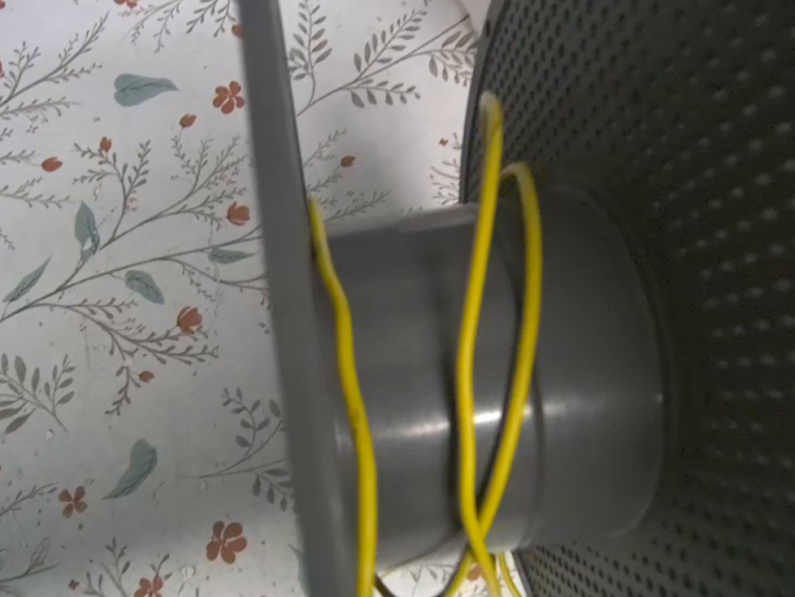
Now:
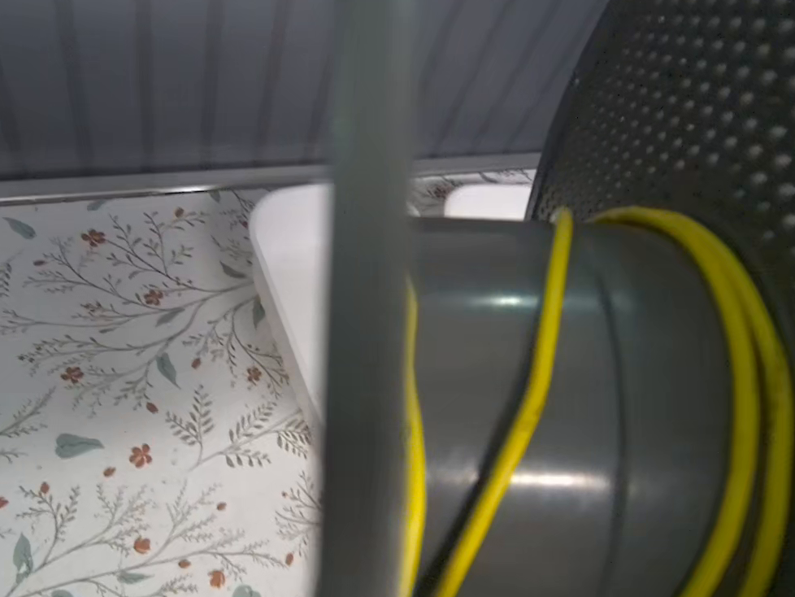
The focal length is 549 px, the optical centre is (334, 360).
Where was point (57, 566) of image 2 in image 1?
[129, 241]
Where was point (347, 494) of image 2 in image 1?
moved
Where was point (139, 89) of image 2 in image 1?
out of view
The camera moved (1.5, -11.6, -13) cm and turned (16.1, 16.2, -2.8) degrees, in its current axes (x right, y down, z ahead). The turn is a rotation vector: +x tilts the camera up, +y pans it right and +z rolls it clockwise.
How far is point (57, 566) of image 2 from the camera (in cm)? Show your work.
In image 1: (129, 241)
Lens distortion: small, but non-square pixels can throw off triangulation
Estimated depth ≈ 35.8 cm
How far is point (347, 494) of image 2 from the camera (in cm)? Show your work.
In image 1: it moved, so can't triangulate
Estimated depth ≈ 7.2 cm
